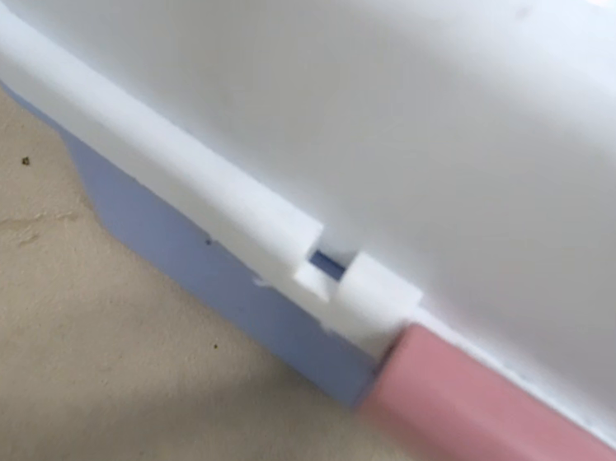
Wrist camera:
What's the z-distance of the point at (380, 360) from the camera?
Its depth is about 0.095 meters.
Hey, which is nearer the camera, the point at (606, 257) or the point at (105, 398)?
The point at (606, 257) is nearer.
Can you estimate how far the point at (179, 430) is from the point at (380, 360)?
The distance is about 0.082 meters.
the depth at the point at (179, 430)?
The camera is 0.152 meters from the point at (179, 430).
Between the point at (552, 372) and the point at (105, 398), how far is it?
0.120 meters
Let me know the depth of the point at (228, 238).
Roughly 0.097 meters.
